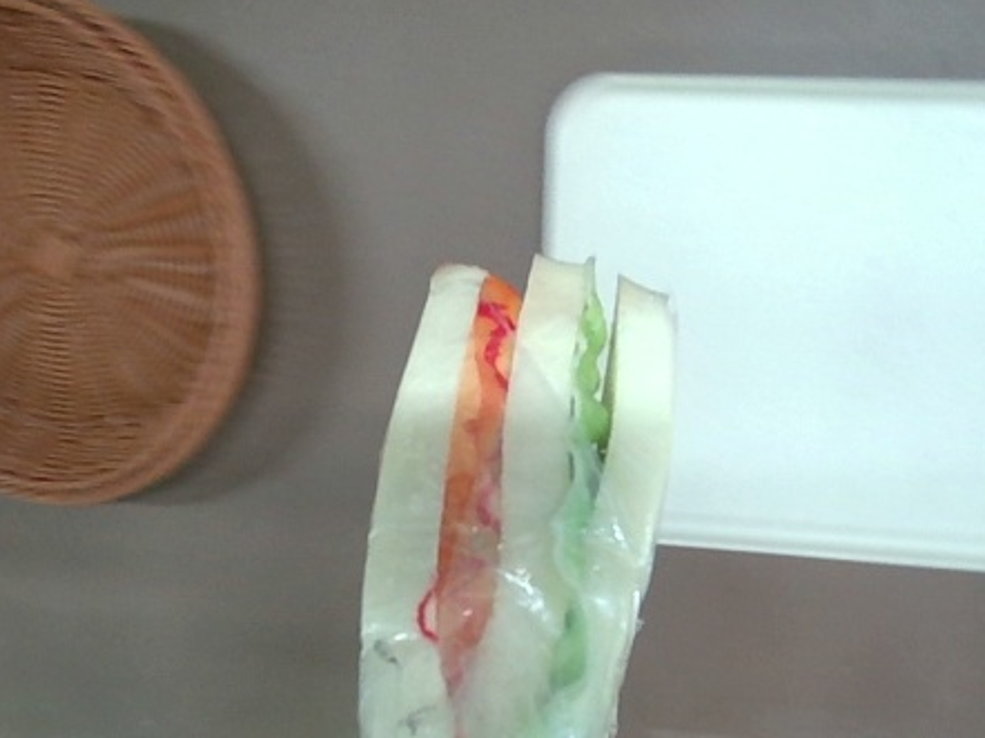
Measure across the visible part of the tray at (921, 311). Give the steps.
Physical size ≈ 27.1 cm
Edge pixels: (902, 565), (911, 84)
Apparent size = √((911 - 902)² + (565 - 84)²) = 481 px
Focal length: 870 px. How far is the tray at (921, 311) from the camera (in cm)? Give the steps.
Depth = focal length · physical size / apparent size = 870 · 27.1 / 481 = 49.0 cm
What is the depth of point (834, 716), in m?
0.559
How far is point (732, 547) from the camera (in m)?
0.538
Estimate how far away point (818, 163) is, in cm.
47.4
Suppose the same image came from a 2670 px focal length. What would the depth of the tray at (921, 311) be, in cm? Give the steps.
Depth = focal length · physical size / apparent size = 2670 · 27.1 / 481 = 150.4 cm
